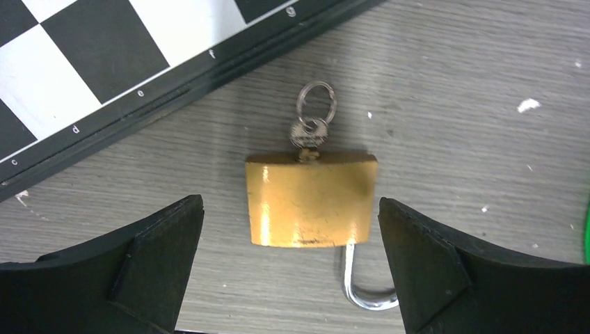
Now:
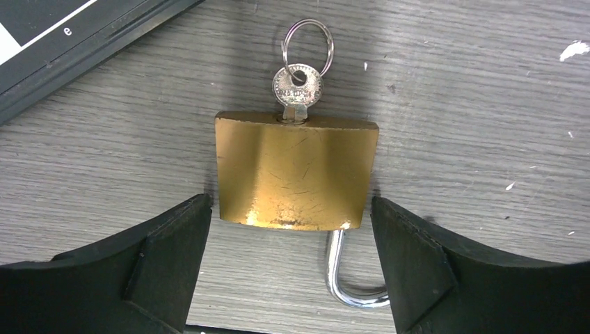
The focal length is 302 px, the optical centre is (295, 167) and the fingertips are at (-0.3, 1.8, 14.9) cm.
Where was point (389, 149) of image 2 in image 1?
[388, 179]
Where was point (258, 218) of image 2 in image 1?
[283, 240]
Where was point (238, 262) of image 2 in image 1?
[258, 276]
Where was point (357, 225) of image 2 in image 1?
[365, 239]
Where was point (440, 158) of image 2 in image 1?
[428, 186]
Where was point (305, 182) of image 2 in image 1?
[321, 208]
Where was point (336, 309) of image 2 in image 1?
[341, 316]
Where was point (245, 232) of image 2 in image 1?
[266, 250]
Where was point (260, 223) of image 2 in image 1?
[285, 243]
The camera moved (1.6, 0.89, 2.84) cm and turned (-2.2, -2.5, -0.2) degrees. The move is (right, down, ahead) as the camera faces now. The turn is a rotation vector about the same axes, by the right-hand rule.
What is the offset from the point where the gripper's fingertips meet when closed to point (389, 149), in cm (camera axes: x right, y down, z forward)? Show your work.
In image 1: (388, 179)
Lens distortion: small
With the camera's turn undone = (388, 179) rotated by (2.2, 2.5, 0.2) degrees = (403, 168)
Shift in y = 168 - 149 = 19 px
Pixels from centre = 168 - 167 = 1 px
Depth = (focal length * move down - pixels from centre * move ahead) / shift = (302 * 0.89 - 1 * 2.84) / 19 = (268.78 - 2.84) / 19 = 265.94 / 19 = 14.0 cm
Right of the camera = (x - centre x) * depth / focal length = (389 - 295) * 14.0 / 302 = 4.4 cm
Down from the camera = (y - centre y) * depth / focal length = (149 - 167) * 14.0 / 302 = -0.8 cm
Offset = (right, down, depth) - fingertips = (4.4, -0.8, 14.0) - (-0.3, 1.8, 14.9) = (4.7, -2.6, -0.9) cm
Between the fingers? no
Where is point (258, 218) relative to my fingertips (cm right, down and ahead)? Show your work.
In image 1: (283, 240)
Lens distortion: small
With the camera's turn undone = (283, 240) rotated by (2.2, 2.5, 0.2) degrees = (296, 228)
Shift in x = 296 - 258 = 38 px
Pixels from centre = 296 - 295 = 1 px
Depth = (focal length * move right - pixels from centre * move ahead) / shift = (302 * 1.6 - 1 * 2.84) / 38 = (483.2 - 2.84) / 38 = 480.36 / 38 = 12.6 cm
Right of the camera = (x - centre x) * depth / focal length = (258 - 295) * 12.6 / 302 = -1.5 cm
Down from the camera = (y - centre y) * depth / focal length = (218 - 167) * 12.6 / 302 = 2.1 cm
Offset = (right, down, depth) - fingertips = (-1.5, 2.1, 12.6) - (-0.3, 1.8, 14.9) = (-1.2, 0.3, -2.3) cm
Between the fingers? maybe
